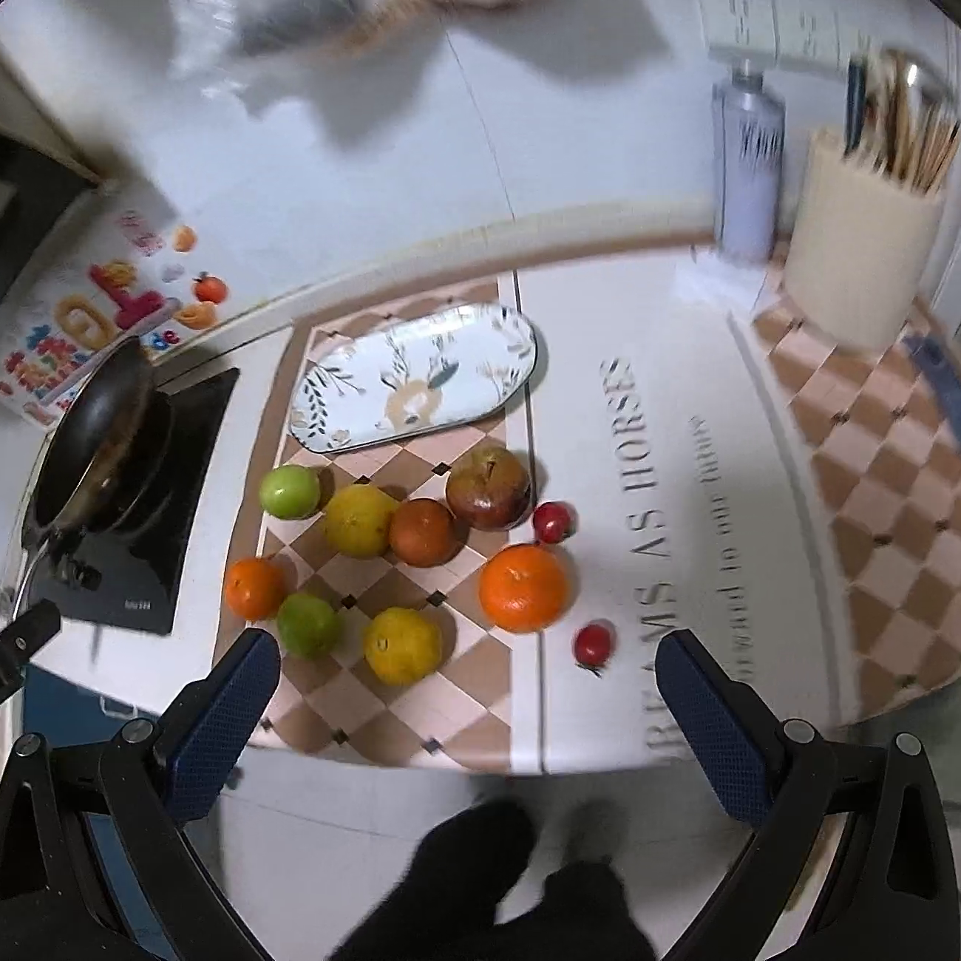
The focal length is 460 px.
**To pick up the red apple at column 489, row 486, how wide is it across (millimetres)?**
64 millimetres

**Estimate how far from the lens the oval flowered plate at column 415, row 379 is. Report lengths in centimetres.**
46.7 centimetres

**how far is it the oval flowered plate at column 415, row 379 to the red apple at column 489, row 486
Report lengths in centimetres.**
19.0 centimetres

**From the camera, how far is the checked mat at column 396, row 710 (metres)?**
0.333 metres

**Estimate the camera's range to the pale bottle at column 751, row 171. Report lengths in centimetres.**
30.1 centimetres

